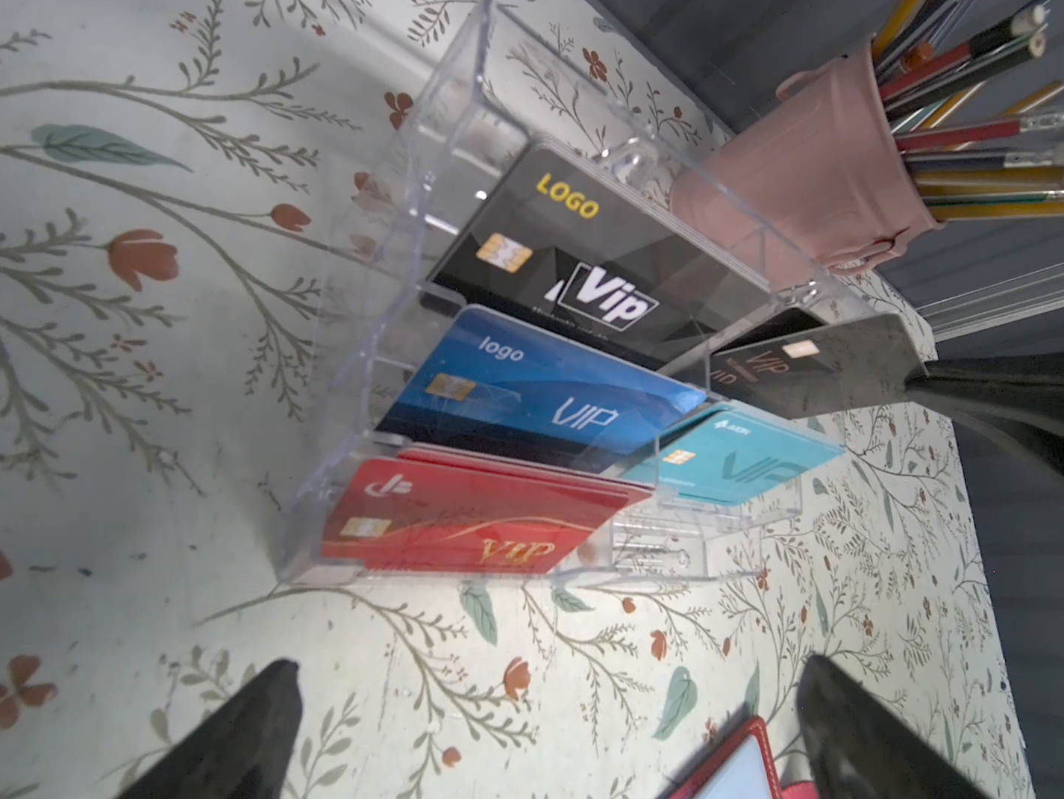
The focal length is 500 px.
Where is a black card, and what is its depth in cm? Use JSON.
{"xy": [846, 365], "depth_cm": 17.2}
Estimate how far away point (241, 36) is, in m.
0.16
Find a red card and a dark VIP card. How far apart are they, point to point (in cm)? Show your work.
Red card: pixel (428, 517), depth ≈ 13.1 cm
Dark VIP card: pixel (562, 256), depth ≈ 12.1 cm
Gap in the image plane ≈ 7.0 cm
Depth gap = 13.1 − 12.1 = 1.0 cm
Total distance = √(gap in the image plane² + depth gap²) = √(7.0² + 1.0²) = 7.1 cm
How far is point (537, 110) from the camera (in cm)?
25.0
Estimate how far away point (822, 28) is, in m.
0.36
